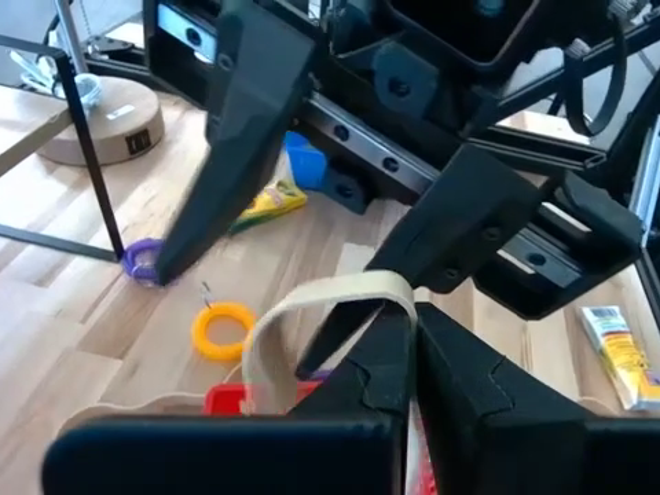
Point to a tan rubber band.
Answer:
[352,286]

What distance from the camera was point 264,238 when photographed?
0.441 m

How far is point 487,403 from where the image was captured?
6.0 centimetres

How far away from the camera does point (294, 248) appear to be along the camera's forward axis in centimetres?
43.6

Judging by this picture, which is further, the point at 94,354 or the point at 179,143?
the point at 179,143

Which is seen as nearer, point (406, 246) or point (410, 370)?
point (410, 370)

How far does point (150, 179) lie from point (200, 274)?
0.492 ft

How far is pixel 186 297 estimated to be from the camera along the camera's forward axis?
0.384 meters

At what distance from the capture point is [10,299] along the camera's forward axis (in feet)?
1.211

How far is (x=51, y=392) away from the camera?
0.318 metres

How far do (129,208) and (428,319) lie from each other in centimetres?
42.4

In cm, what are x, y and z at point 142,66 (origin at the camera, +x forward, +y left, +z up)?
(62.9, 25.5, 24.7)

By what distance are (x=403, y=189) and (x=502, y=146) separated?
47.0 centimetres

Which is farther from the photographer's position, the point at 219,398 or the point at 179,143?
the point at 179,143

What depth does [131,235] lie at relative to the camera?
0.428 meters

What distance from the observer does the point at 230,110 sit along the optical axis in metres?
0.129

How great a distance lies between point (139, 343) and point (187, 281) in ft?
0.221

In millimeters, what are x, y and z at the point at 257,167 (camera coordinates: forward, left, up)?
(135, 21, 24)
